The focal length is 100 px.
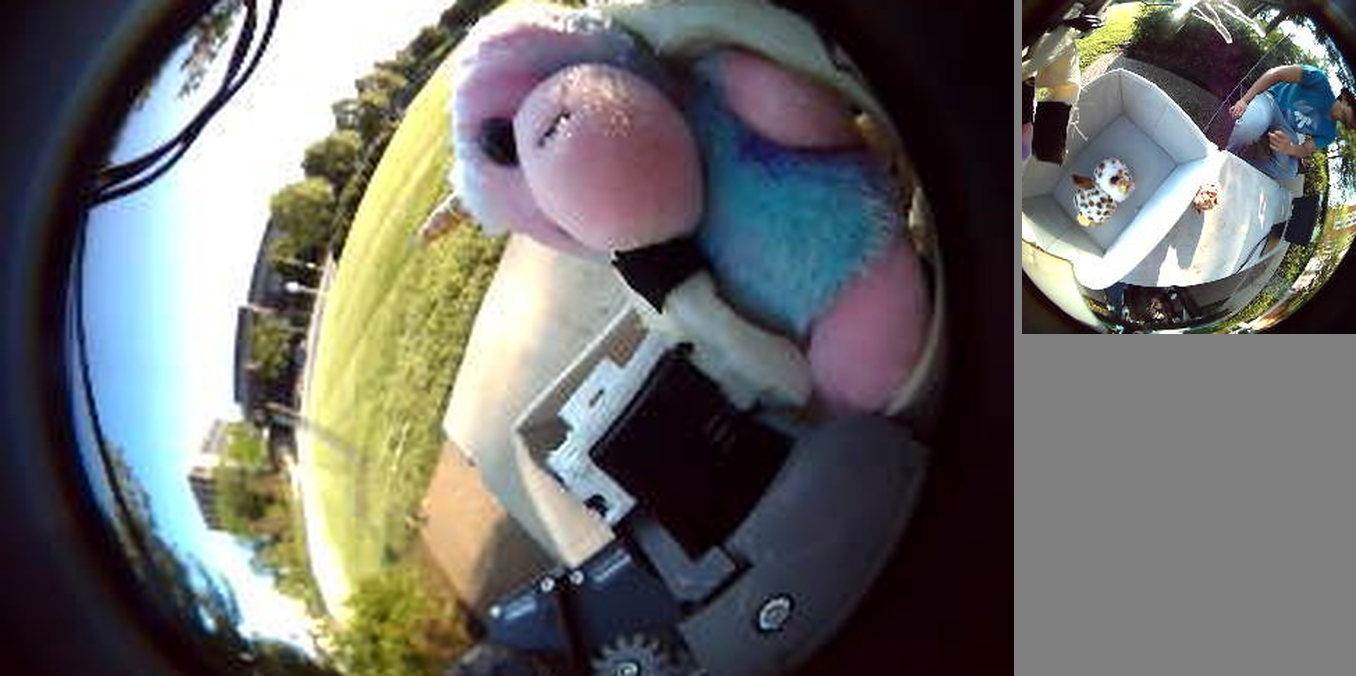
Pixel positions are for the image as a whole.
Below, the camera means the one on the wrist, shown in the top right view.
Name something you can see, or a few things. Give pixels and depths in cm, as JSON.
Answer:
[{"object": "white bench", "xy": [1238, 209], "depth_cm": 40.4}]

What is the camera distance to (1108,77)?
0.333 feet

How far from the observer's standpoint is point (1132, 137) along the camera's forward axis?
0.246m

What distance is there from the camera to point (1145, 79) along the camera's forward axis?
0.123 metres

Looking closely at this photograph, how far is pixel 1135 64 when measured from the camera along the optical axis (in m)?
0.731

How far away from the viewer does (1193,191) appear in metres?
0.145

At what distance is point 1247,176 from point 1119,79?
54.0 cm

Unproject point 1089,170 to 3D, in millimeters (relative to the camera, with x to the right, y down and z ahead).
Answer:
(-243, 16, 191)

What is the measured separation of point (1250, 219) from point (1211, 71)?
1392 millimetres

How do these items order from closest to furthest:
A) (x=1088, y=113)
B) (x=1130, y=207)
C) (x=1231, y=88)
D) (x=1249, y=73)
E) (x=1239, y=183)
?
(x=1088, y=113) → (x=1130, y=207) → (x=1239, y=183) → (x=1249, y=73) → (x=1231, y=88)

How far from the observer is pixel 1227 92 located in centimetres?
106.4

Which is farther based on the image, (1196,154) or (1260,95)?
(1260,95)

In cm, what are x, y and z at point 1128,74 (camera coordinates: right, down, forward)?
(-9.8, -15.2, 11.4)

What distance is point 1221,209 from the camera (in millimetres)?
366

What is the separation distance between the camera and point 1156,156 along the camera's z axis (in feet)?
0.888

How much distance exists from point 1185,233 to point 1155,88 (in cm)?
37.3

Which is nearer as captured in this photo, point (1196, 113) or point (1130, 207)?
point (1130, 207)

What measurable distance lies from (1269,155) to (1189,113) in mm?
807
